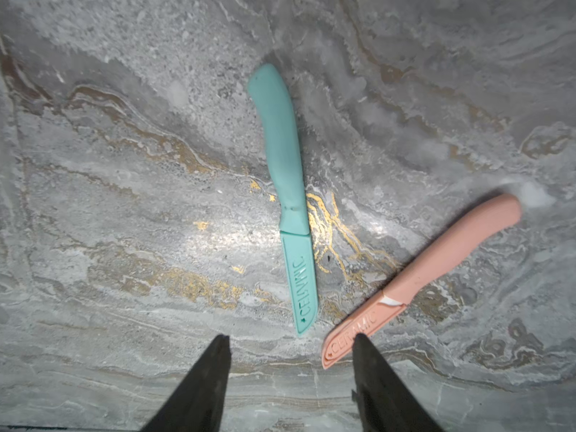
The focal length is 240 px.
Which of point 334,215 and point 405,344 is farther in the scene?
point 405,344

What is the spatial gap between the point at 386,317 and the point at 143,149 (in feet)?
0.619

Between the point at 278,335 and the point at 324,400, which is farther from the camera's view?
the point at 324,400

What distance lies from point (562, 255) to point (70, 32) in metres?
0.302

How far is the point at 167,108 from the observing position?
0.439 ft

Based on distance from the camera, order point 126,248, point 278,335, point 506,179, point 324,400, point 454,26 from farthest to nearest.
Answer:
point 324,400 > point 278,335 > point 126,248 > point 506,179 > point 454,26

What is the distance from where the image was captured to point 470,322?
17.4 cm

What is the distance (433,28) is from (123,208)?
19.9cm

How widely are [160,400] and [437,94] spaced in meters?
0.337

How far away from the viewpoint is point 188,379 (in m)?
0.072

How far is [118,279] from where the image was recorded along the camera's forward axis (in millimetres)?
189

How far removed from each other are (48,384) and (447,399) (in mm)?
392

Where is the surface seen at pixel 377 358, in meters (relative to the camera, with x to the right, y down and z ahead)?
(0.031, 0.046, 0.084)

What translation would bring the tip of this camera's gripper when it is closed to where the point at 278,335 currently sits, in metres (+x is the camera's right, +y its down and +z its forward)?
(-0.010, 0.041, 0.102)

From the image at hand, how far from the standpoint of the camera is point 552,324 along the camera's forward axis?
16.8 centimetres

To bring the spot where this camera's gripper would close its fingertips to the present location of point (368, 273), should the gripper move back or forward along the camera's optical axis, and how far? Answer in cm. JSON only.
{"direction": "forward", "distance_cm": 6.9}

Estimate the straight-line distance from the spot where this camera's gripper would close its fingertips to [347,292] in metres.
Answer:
0.087

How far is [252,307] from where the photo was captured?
188 millimetres

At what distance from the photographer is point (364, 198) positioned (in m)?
0.144

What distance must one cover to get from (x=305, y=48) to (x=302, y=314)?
6.17 inches

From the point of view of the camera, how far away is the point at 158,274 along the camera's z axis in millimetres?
184

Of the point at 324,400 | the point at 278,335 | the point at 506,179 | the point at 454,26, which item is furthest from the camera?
the point at 324,400

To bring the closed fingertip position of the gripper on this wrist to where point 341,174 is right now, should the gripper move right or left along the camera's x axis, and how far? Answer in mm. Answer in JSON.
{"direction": "right", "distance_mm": 28}

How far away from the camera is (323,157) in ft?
0.447

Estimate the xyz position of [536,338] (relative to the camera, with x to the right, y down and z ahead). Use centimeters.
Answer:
(18.1, 8.3, 17.5)

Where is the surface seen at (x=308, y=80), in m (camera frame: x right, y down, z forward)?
(0.010, -0.064, 0.122)

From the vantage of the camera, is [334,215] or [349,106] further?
[334,215]
